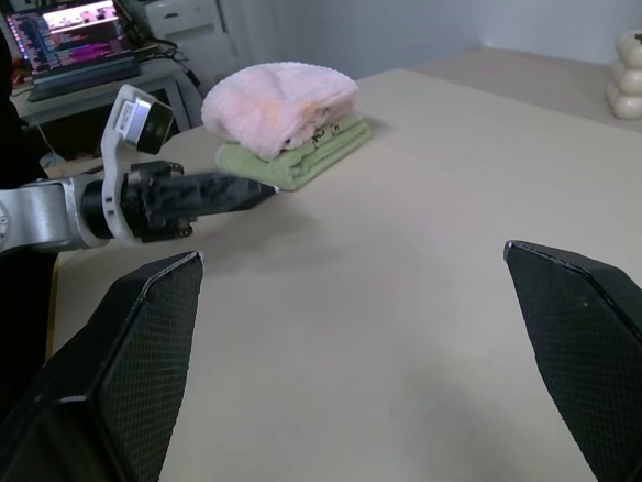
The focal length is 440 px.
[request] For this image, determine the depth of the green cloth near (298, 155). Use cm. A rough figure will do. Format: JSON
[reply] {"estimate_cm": 47}
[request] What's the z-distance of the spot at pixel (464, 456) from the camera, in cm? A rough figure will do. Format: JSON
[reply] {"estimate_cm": 21}
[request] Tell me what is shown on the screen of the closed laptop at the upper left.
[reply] The laptop is open, showing colourful text or windows.
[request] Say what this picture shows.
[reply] A robot arm reaches toward a pink cloth stacked on a folded green cloth on a pale table, seen between two black gripper fingers.
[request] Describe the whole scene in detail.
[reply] A pale tabletop fills most of the view, with a folded green cloth near the back and a fluffy pink cloth resting on top of it. A robot arm with a dark gripper reaches in from the left toward the cloths, while two black gripper fingers frame the bottom corners. In the background, an open laptop with a lit screen sits at the upper left, and a cream-coloured rounded object stands at the right edge.
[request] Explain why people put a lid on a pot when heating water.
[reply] A lid traps heat and steam, so the water boils faster and uses less energy.
